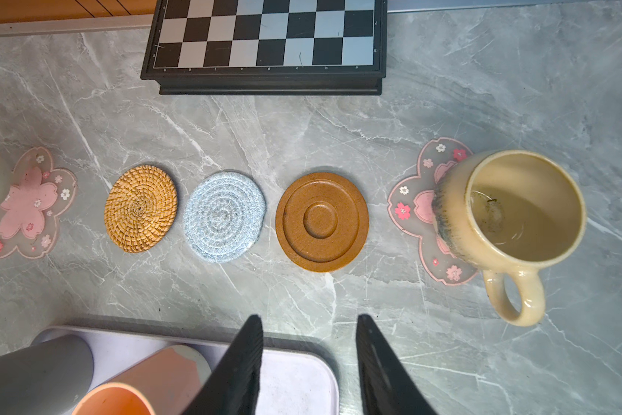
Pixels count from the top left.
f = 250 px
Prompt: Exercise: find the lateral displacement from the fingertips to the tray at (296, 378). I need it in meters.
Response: left 0.011 meters

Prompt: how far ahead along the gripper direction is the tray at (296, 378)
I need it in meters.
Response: approx. 0.092 meters

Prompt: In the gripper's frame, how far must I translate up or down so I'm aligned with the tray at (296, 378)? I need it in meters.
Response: down 0.209 meters

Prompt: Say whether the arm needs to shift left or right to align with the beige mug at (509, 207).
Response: right

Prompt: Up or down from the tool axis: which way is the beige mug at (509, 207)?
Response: down

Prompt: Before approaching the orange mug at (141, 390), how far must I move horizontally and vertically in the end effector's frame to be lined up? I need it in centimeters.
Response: left 13.2 centimeters / down 14.1 centimeters

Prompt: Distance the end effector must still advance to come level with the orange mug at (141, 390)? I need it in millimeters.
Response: approx. 50 millimeters

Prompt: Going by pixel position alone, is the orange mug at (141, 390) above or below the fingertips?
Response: below

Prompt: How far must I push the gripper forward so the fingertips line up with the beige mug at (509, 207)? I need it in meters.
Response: approx. 0.157 meters

